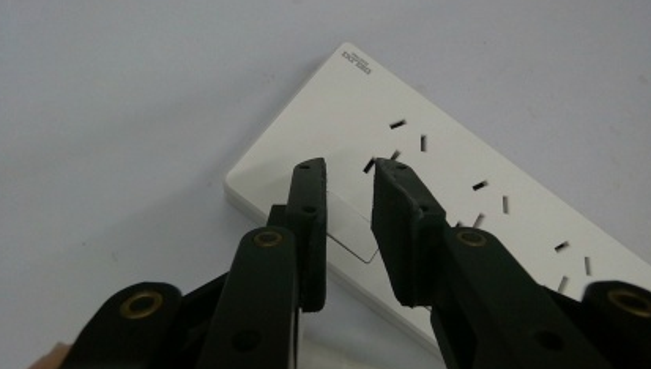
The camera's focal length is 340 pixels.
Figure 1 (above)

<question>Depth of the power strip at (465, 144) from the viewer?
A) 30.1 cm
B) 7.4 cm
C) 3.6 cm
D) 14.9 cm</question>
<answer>D) 14.9 cm</answer>
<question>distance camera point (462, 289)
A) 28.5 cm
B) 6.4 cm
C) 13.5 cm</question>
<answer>B) 6.4 cm</answer>
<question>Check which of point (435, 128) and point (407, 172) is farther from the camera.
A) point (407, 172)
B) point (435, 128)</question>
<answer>B) point (435, 128)</answer>
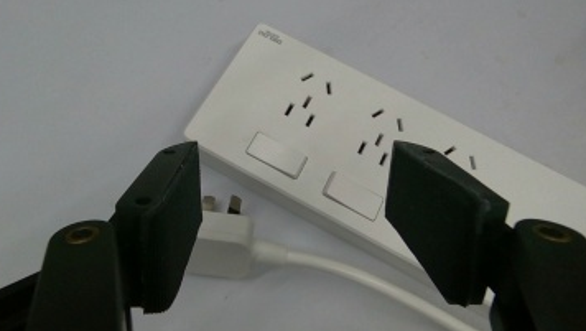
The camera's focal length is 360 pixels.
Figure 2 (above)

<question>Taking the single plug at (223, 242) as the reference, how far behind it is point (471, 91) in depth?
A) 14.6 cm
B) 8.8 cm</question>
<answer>B) 8.8 cm</answer>
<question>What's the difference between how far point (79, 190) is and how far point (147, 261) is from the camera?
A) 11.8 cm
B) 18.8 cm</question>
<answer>A) 11.8 cm</answer>
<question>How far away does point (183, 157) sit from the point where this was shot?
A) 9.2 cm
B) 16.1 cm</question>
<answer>A) 9.2 cm</answer>
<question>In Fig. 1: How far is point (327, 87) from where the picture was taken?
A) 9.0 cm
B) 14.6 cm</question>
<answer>B) 14.6 cm</answer>
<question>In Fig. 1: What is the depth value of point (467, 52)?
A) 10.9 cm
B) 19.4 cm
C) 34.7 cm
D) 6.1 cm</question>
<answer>B) 19.4 cm</answer>
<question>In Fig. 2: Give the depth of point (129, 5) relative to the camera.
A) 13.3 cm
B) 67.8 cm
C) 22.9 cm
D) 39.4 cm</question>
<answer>C) 22.9 cm</answer>
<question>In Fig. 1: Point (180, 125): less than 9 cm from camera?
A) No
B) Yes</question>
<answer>A) No</answer>
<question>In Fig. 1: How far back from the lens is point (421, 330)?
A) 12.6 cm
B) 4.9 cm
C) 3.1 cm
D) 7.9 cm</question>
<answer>A) 12.6 cm</answer>
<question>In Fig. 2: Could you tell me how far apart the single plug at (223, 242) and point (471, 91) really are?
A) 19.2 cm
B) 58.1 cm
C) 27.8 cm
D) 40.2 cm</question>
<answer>A) 19.2 cm</answer>
